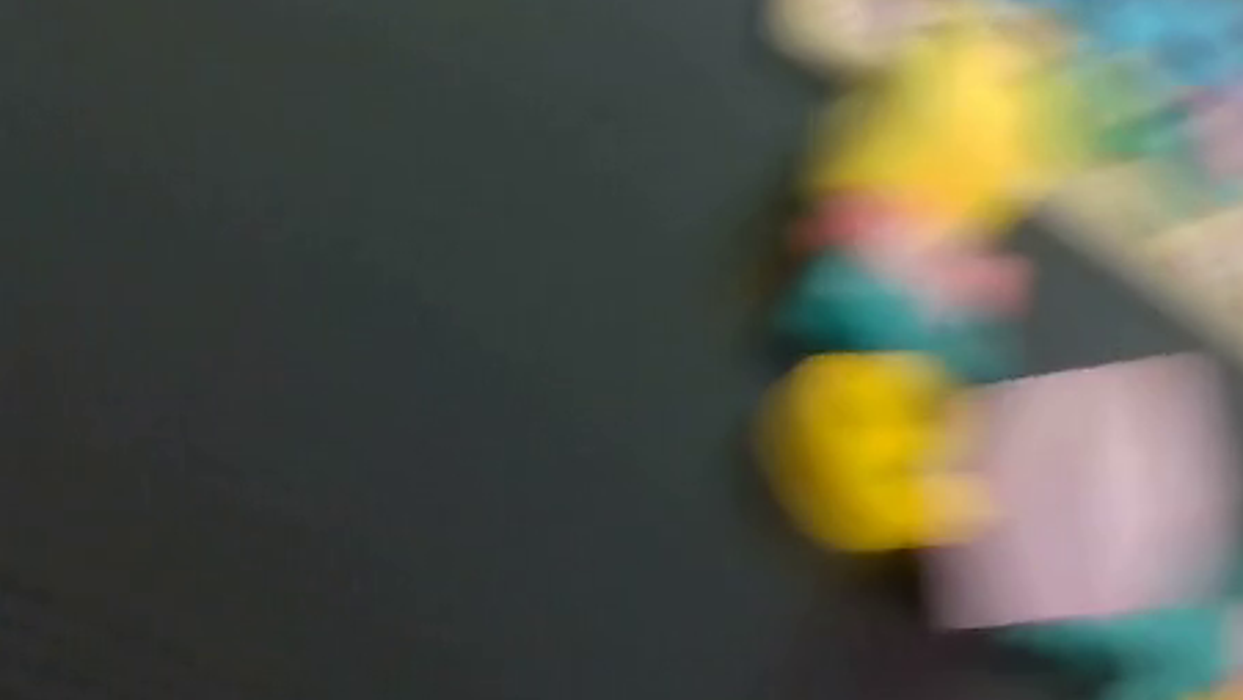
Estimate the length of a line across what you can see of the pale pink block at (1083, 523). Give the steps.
Real size ≈ 4.8 cm
Edges: (1067, 372), (1093, 613)
Apparent size = √((1093 - 1067)² + (613 - 372)²) = 242 px
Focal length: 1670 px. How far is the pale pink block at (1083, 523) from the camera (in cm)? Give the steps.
Distance = focal length · real size / apparent size = 1670 · 4.8 / 242 = 33.1 cm
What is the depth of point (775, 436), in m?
0.323
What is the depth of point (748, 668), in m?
0.280
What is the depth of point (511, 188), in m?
0.323
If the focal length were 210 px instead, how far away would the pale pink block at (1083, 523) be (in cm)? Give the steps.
Distance = focal length · real size / apparent size = 210 · 4.8 / 242 = 4.2 cm
